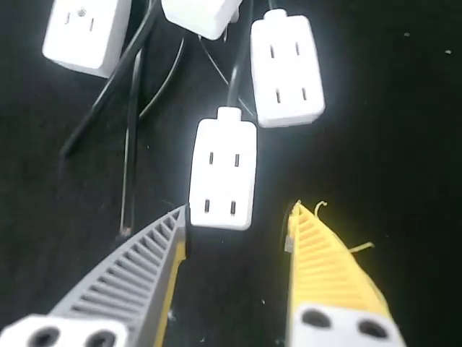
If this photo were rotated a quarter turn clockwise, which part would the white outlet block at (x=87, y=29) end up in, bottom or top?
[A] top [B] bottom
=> [A] top
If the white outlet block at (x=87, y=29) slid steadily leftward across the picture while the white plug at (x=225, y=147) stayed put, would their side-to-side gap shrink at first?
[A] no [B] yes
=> [A] no
